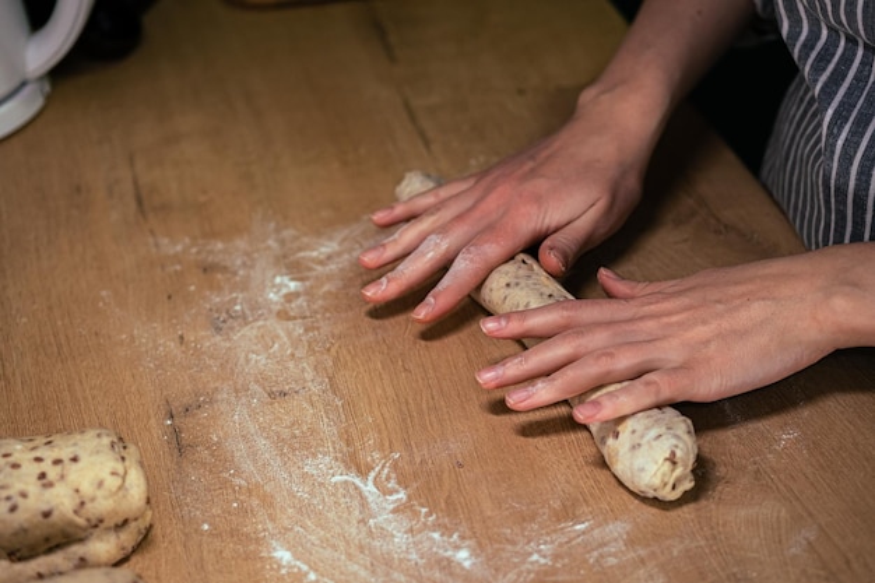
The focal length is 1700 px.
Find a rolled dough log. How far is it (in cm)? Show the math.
Position in the image: (622, 439)
Edge pixels: (413, 171), (684, 490)
Apparent size = √((684 − 413)² + (490 − 171)²) = 419 px
Real size ≈ 22.0 cm
Distance from the camera = focal length × real size / apparent size = 1700 × 22.0 / 419 = 89.3 cm
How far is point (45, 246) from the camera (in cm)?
109.2
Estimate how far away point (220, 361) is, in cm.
99.7
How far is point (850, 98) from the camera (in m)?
0.988
